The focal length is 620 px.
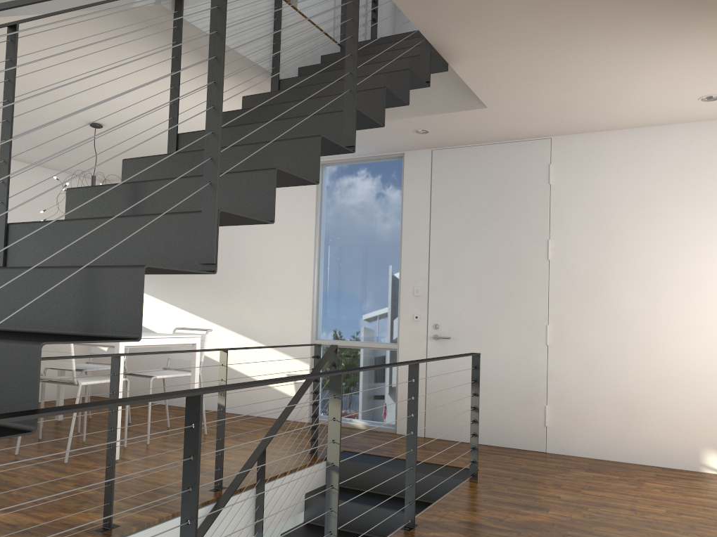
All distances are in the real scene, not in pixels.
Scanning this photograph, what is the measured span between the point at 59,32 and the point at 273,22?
1074mm

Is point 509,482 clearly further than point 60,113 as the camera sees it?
No

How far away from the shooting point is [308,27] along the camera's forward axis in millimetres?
3752

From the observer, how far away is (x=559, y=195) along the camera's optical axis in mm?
4352

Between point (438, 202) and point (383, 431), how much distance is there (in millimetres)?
1817

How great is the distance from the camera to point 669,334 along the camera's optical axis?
13.0 feet

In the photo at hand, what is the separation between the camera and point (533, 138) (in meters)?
4.46

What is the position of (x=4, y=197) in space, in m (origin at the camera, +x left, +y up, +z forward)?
(1.14, 0.23, 2.02)

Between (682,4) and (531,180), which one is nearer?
(682,4)

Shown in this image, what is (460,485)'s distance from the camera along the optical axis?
334cm

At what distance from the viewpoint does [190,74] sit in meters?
3.46

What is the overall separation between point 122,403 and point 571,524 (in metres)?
2.23

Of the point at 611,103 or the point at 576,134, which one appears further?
the point at 576,134

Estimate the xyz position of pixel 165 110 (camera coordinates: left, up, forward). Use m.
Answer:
(1.27, 1.03, 4.11)

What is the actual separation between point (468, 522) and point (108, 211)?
197cm

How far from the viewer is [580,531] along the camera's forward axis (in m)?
2.65

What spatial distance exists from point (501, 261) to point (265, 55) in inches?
86.2

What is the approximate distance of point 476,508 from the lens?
2.93 metres

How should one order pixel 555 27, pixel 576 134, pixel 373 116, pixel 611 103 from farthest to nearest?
pixel 576 134, pixel 611 103, pixel 555 27, pixel 373 116

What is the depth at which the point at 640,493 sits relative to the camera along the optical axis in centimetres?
330

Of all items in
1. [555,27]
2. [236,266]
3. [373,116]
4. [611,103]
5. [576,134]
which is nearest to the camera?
[373,116]

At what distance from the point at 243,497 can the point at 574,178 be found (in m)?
2.97

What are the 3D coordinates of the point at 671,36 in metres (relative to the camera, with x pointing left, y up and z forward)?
(-1.41, 1.04, 2.84)
